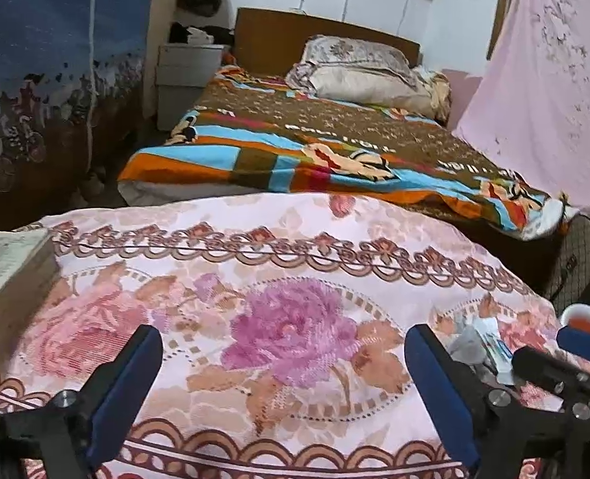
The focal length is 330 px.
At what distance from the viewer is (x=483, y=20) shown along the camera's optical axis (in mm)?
1427

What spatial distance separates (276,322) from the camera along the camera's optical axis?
0.190m

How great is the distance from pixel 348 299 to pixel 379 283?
0.028m

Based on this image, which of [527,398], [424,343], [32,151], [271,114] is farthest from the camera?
[271,114]

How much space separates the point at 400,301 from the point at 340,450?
117 mm

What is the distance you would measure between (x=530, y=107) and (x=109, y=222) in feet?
5.482

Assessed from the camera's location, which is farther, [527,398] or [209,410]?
[527,398]

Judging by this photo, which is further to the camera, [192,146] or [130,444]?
[192,146]

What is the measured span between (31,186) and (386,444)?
96.4 centimetres

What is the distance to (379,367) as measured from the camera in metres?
0.167

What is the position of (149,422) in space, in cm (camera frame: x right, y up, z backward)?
(-6.3, -8.1, -11.8)

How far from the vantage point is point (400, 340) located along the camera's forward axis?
194mm

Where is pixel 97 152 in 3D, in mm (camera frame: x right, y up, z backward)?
(-768, 345, -1088)

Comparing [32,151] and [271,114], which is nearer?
[32,151]

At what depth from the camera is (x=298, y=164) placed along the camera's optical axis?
2.013 ft

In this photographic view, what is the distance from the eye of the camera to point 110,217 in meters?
0.273

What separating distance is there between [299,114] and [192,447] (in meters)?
1.278

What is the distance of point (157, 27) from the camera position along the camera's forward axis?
1.546 metres

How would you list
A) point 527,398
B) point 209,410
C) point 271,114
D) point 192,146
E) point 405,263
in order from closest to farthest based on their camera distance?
point 209,410 → point 527,398 → point 405,263 → point 192,146 → point 271,114

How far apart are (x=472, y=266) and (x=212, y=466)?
0.254m

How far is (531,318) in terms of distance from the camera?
0.218 meters

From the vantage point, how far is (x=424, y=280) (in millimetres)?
233

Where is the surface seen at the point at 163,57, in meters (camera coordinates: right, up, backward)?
(-0.802, 1.136, -1.703)
